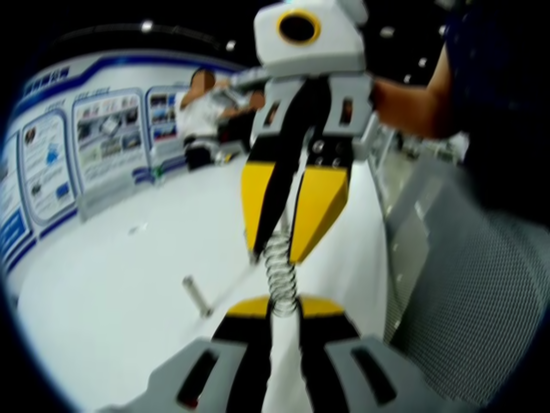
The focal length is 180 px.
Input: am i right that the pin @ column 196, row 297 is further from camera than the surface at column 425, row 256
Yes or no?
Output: No.
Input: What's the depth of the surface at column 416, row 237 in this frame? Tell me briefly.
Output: Looks like 24cm.
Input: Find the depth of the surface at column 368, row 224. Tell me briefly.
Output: Estimated at 34cm.
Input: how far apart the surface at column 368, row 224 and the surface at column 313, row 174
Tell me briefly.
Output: approx 30cm
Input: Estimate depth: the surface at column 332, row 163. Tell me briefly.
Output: Roughly 8cm from the viewpoint.
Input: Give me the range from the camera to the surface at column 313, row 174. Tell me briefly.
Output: Approximately 8cm.
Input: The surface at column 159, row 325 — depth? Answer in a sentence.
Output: Its depth is about 16cm.
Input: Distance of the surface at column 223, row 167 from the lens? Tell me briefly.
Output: Approximately 114cm.
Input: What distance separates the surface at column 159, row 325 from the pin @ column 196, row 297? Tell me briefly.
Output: Estimated: 8cm.
